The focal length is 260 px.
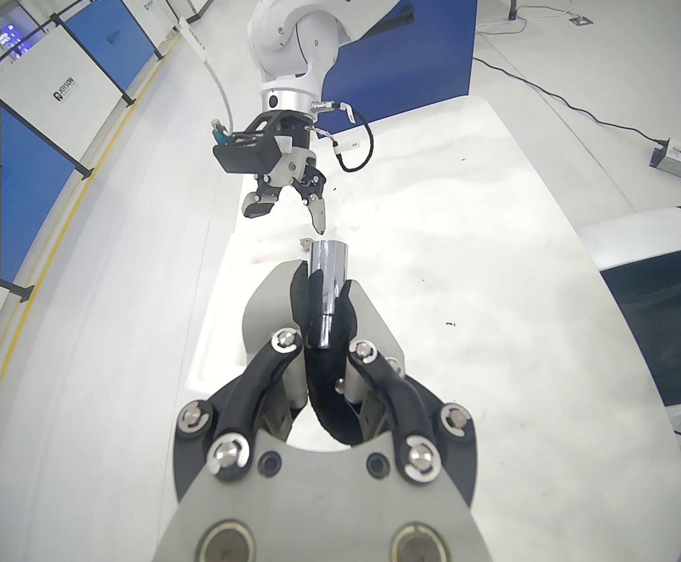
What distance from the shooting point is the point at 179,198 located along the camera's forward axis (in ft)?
5.968

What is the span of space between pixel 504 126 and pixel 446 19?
256 mm

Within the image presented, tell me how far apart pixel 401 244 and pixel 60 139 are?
3790mm

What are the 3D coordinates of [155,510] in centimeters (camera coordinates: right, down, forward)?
(-68.4, 89.8, 94.0)

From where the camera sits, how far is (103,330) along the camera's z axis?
1474 mm

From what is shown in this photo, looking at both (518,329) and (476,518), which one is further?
(518,329)

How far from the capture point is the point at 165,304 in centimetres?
140.5

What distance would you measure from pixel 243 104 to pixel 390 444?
2.771 meters

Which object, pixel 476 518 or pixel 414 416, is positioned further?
pixel 476 518

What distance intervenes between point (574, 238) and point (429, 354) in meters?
0.275

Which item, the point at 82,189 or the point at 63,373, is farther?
the point at 82,189

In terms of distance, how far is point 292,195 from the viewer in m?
0.575

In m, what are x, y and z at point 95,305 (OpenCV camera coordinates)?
(-1.520, 0.128, 1.608)

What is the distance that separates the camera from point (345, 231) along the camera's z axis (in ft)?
1.593

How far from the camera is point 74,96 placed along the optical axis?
2.541 metres

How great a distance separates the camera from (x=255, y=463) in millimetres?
59

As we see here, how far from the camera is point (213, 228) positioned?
155.6 centimetres

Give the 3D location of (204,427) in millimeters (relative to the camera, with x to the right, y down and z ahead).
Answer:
(-34, 39, 69)

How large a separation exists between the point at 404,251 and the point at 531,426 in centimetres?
28.6

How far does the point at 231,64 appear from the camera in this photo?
8.884 ft

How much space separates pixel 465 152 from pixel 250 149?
1.422 feet

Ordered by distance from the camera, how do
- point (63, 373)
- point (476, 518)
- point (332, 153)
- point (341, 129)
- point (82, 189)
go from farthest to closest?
point (82, 189), point (63, 373), point (341, 129), point (332, 153), point (476, 518)

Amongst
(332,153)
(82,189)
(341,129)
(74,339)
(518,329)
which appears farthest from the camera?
(82,189)
